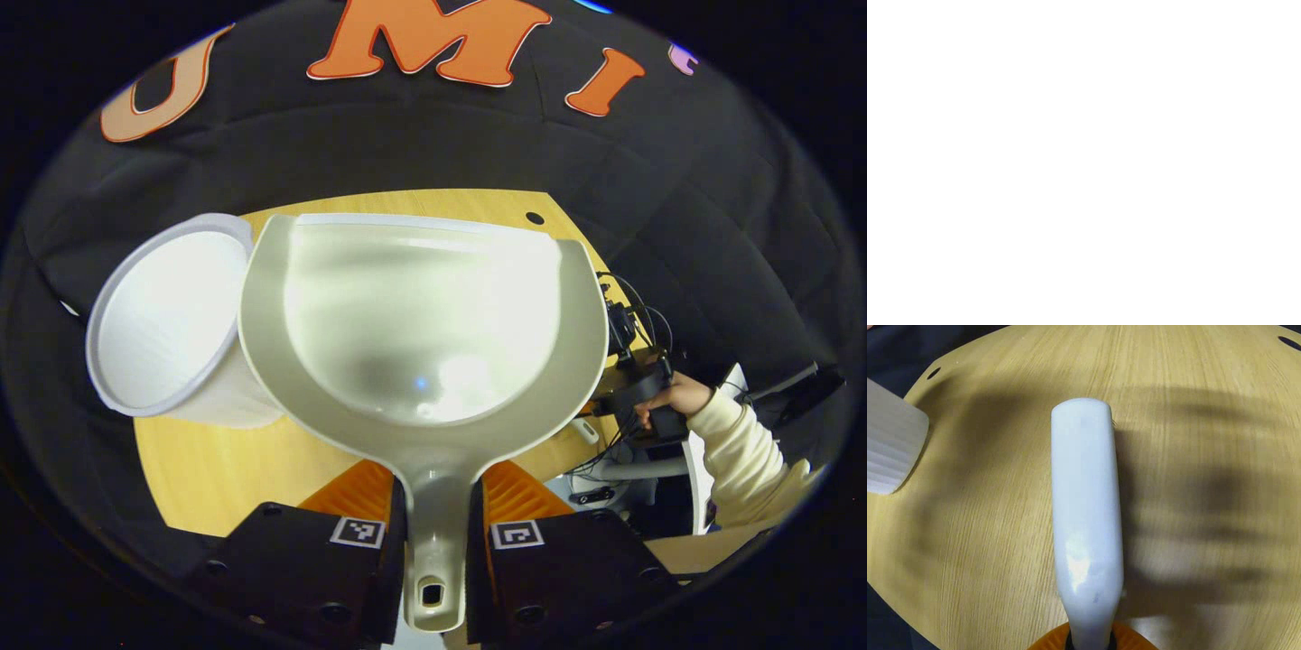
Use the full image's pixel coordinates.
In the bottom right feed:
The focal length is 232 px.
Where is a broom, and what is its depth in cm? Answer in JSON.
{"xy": [1086, 508], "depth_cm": 10.0}
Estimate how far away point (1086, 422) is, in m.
0.105
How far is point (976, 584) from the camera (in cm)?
19.1
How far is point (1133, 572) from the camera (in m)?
0.153
